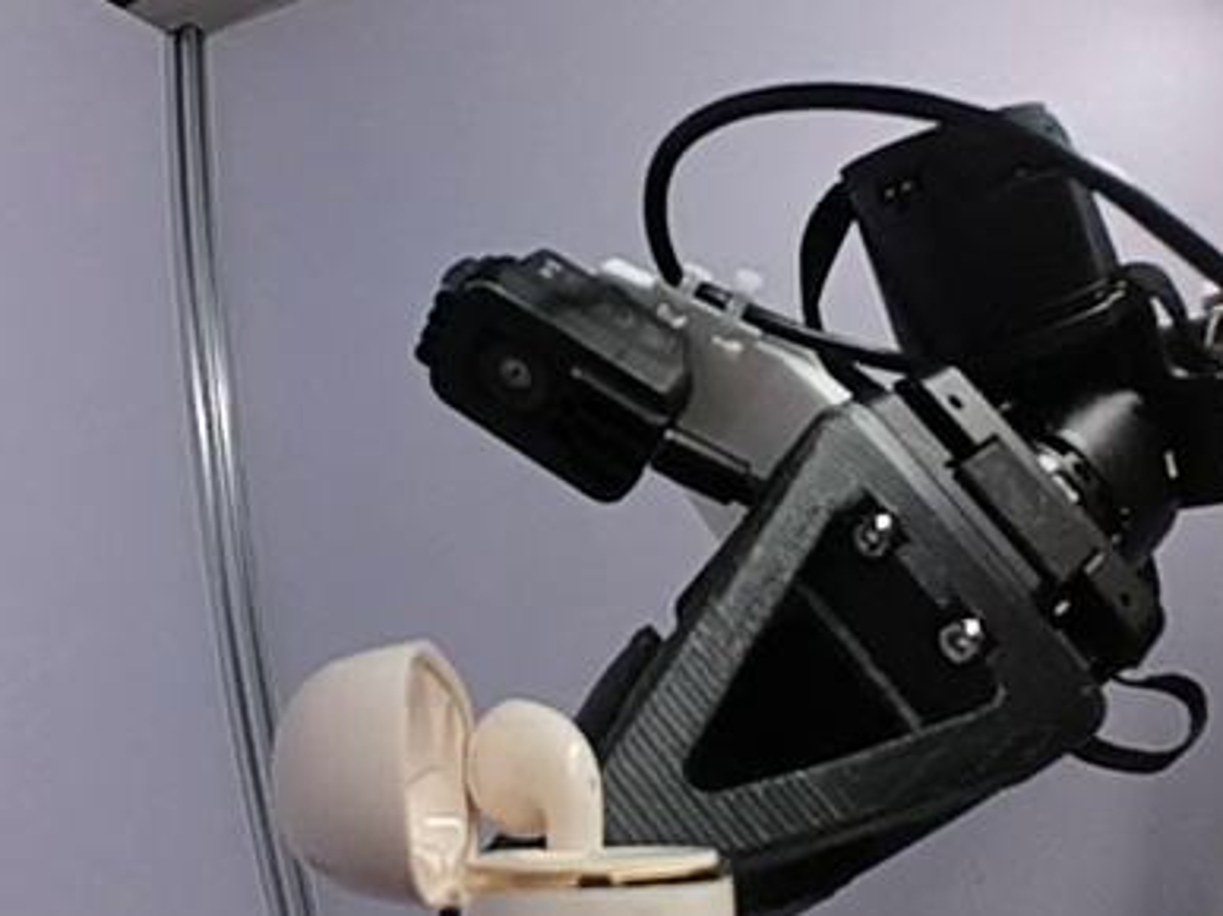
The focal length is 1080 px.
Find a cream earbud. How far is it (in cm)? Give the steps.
Location: (532, 772)
Opposite edges: (469, 777), (598, 777)
Size in the image = 598 - 469 = 129 px
Physical size: about 1.3 cm
Distance = focal length * physical size / size in the image = 1080 * 1.3 / 129 = 10.9 cm
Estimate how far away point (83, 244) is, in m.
0.801
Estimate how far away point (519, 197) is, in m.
0.829
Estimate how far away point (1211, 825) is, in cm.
63.4
